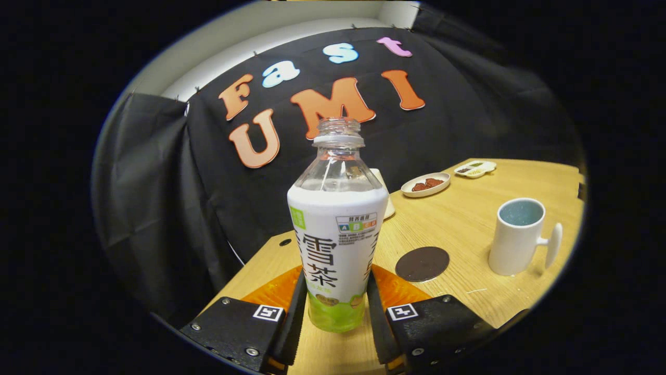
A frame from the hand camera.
Question: If I'm looking through this camera, how far away is the oval plate near column 425, row 184?
Options: 0.948 m | 0.622 m | 0.408 m
Answer: 0.622 m

Question: Please tell me the depth of pixel column 259, row 141 as seen from the camera.
Options: 0.767 m | 0.358 m
Answer: 0.767 m

Question: please estimate depth for the round dark coaster near column 422, row 263
Options: 0.253 m | 0.394 m | 0.105 m | 0.163 m
Answer: 0.253 m

Question: If you measured straight from pixel column 233, row 104 to pixel column 412, row 233 with a ruler, what would you get?
Options: 0.538 m | 1.122 m
Answer: 1.122 m

Question: Camera-wise, pixel column 391, row 305 or the wooden table near column 468, row 219, which is closer?
Options: pixel column 391, row 305 | the wooden table near column 468, row 219
Answer: pixel column 391, row 305

Question: Please report the distance between the lens and pixel column 412, row 224.
Options: 0.408 m | 0.788 m
Answer: 0.408 m

